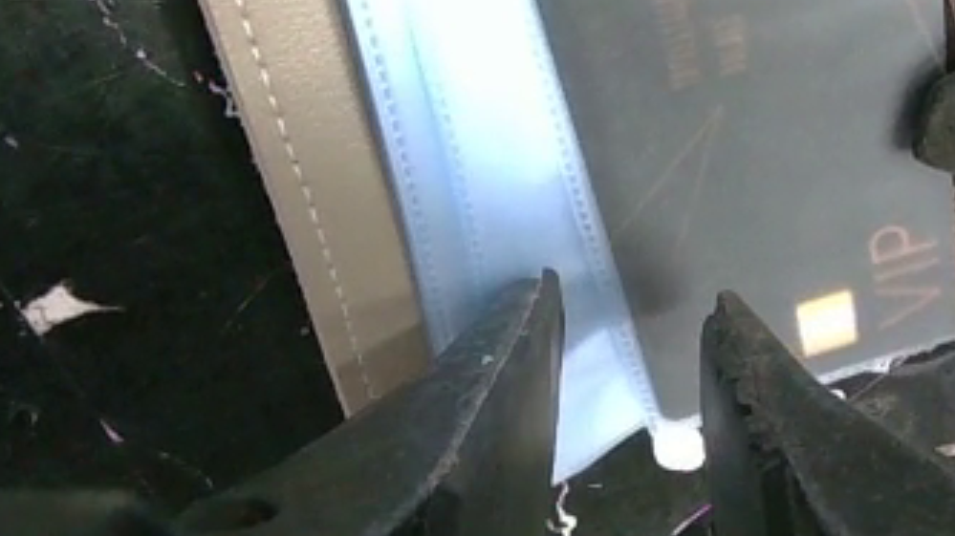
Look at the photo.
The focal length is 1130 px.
Q: is the dark grey plastic card near 744,104 more right than the gripper fingers
A: Yes
Q: Is the grey two-panel folding card holder near 262,18 located at the right of the gripper, in this picture?
A: No
Q: How far away along the pointing direction is the dark grey plastic card near 744,104 from the gripper fingertips? I need it in metres. Digits only.
A: 0.014
